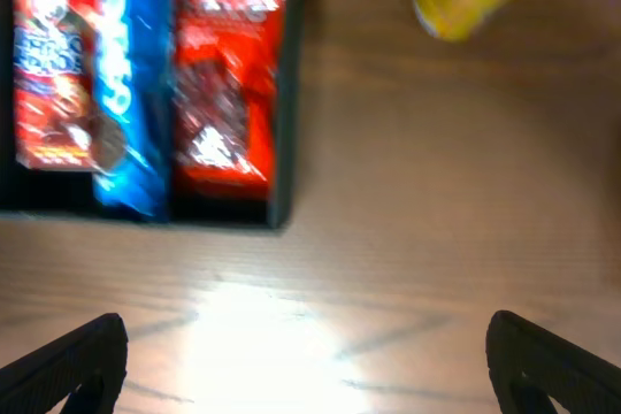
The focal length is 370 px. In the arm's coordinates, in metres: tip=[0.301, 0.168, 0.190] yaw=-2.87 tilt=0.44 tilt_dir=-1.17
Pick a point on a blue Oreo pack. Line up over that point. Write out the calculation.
Blue Oreo pack: at (135, 24)
Going straight down, the gripper lands at: (318, 251)
Gap right in the image ≈ -0.108 m
Gap up in the image ≈ 0.143 m
Image right, in the arm's axes = (cos(yaw), sin(yaw)) = (cos(-2.87), sin(-2.87)) = (-0.963, -0.268)
Image up, in the arm's axes = (-sin(yaw), cos(yaw)) = (0.268, -0.963)
Move = gap right · image right + gap up · image up = -0.108 · (-0.963, -0.268) + 0.143 · (0.268, -0.963) = (0.142, -0.109) m
New position = tip + move = (0.301, 0.168) + (0.142, -0.109) = (0.443, 0.059) m
Length of the move = √(0.142² + (-0.109)²) = 0.179 m
Lined up before moving (within 0.02 m)? 0.179 ≥ 0.02, so no
